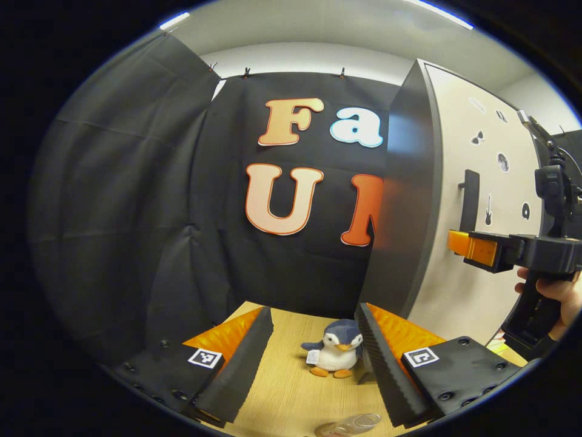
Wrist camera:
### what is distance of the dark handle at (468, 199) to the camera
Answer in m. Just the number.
0.191

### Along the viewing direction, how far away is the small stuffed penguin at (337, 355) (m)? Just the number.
0.370

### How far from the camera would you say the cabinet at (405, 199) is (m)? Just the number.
0.364

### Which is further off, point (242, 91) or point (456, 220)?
point (242, 91)

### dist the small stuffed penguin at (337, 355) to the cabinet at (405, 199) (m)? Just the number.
0.468

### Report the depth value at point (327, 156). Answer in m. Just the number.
0.768

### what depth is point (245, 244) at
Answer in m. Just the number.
0.842

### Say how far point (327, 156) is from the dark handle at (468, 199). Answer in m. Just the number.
0.642

